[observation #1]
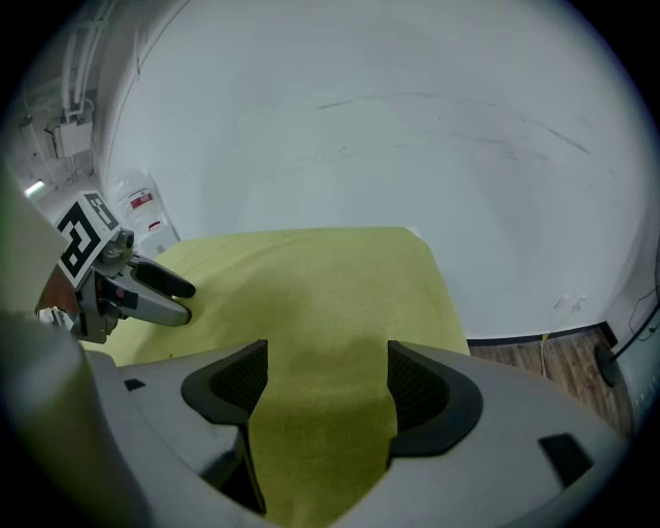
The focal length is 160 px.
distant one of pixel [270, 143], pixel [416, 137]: Pixel [270, 143]
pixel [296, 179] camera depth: 46.1 cm
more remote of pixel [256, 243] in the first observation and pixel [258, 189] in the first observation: Pixel [258, 189] in the first observation
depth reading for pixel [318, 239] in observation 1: 29.3 cm
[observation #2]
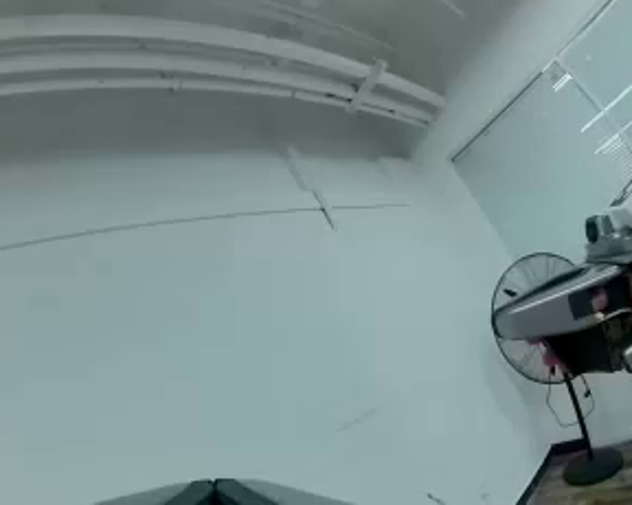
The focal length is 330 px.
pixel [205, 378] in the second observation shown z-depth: 106.4 cm
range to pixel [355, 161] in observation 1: 38.6 cm
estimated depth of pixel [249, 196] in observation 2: 174.0 cm
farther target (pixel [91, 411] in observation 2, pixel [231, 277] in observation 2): Pixel [231, 277] in observation 2
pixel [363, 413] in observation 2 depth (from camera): 136.5 cm
